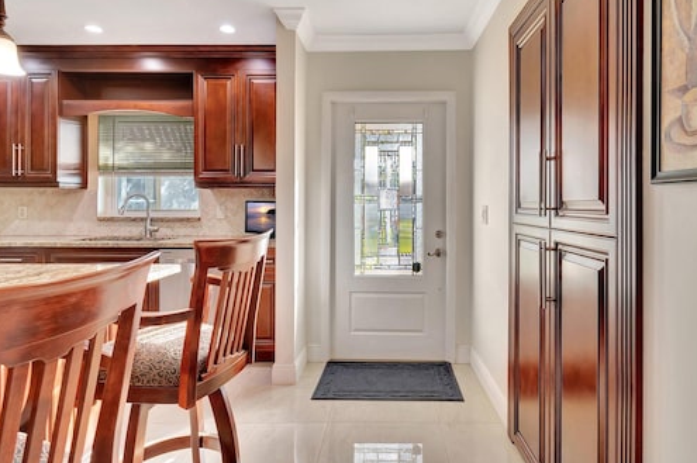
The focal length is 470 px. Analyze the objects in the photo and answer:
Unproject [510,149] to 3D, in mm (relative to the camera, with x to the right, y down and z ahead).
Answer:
(828, -417, 2344)

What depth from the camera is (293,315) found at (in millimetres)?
3376

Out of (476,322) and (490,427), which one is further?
(476,322)

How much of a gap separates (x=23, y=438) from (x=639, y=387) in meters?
1.57

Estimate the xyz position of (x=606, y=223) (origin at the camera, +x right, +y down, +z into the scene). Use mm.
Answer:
(793, -26, 1397)

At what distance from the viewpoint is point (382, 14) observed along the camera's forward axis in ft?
10.6

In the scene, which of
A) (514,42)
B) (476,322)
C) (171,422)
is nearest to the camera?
(514,42)

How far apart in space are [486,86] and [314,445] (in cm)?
244

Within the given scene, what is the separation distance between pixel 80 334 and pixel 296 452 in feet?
6.39

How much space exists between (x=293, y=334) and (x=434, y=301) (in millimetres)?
1145

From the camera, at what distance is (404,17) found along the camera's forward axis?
10.7 ft

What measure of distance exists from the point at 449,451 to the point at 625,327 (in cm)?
142

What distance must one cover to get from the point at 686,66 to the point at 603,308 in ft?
2.46

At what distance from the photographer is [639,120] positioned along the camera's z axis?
121 cm

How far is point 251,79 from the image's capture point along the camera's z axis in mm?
3792

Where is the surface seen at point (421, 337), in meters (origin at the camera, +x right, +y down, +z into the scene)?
(0.59, 0.84, 3.80)

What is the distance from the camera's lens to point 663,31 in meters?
1.10

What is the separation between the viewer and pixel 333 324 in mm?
3886

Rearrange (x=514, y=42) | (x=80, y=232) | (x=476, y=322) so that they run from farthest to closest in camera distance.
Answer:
(x=80, y=232), (x=476, y=322), (x=514, y=42)

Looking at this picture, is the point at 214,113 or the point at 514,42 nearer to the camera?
the point at 514,42

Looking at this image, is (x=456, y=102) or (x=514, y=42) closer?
(x=514, y=42)

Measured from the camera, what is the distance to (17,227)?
14.5 ft

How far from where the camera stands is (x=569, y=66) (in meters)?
1.64
